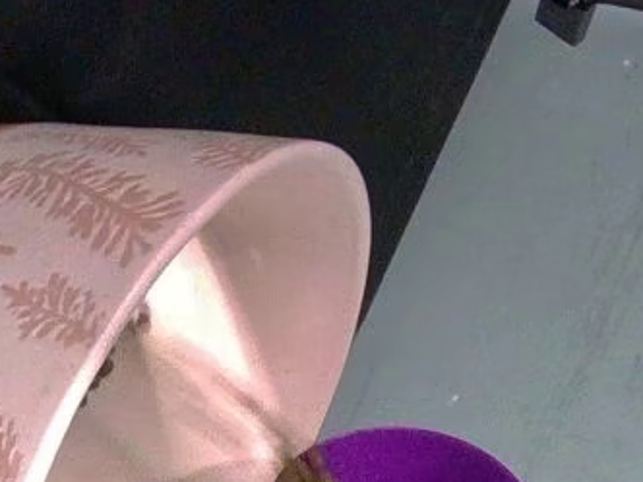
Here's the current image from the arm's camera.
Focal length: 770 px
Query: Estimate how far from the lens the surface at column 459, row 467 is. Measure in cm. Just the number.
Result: 16
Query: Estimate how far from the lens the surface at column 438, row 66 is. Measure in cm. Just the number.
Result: 46
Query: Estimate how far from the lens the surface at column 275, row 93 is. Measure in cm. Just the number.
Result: 30
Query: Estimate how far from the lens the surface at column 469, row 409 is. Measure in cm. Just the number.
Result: 76
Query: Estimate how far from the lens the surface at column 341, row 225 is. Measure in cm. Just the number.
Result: 20
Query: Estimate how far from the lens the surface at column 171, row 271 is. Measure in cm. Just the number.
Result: 23
